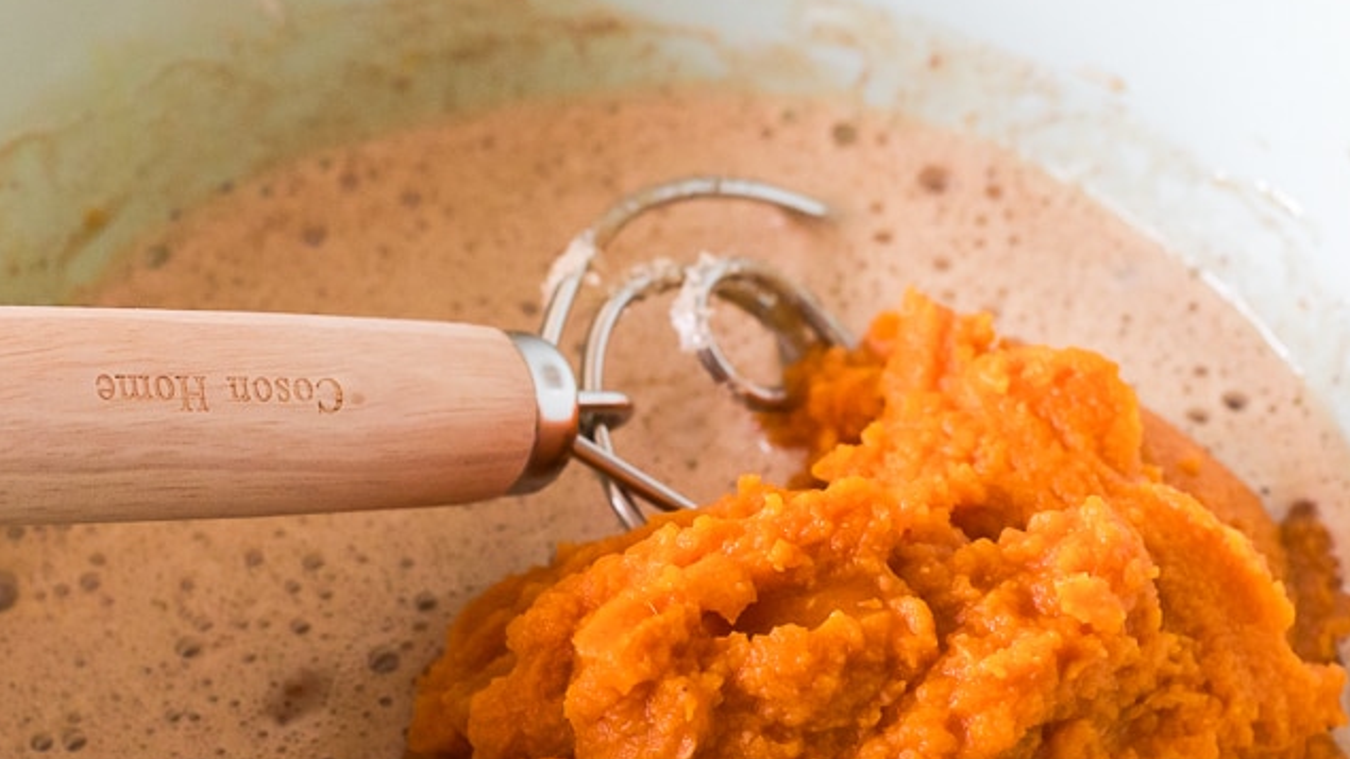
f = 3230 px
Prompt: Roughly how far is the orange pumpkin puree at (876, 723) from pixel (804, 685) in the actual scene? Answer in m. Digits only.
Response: 0.010

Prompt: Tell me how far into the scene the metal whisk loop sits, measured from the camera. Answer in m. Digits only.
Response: 0.421

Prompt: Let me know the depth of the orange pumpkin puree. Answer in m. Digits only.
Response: 0.348

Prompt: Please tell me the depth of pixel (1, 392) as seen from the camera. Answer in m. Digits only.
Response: 0.327

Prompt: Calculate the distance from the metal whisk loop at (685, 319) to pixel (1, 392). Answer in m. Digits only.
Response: 0.118

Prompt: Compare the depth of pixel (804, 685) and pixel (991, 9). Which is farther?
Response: pixel (991, 9)

